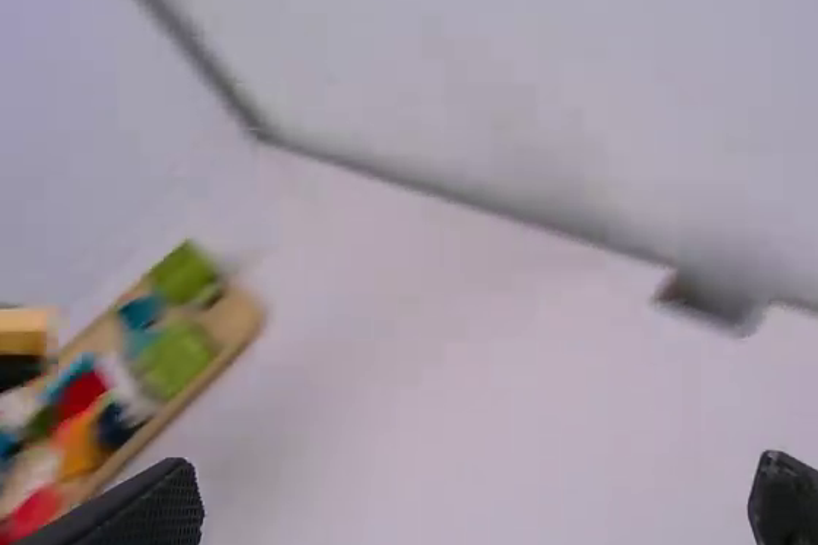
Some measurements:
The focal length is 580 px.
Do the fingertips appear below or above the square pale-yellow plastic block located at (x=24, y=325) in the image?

Below.

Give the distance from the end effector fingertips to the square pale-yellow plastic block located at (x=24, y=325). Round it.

About 11 inches.

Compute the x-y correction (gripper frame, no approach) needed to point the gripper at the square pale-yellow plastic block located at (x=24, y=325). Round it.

9 inches left; 3 inches down.

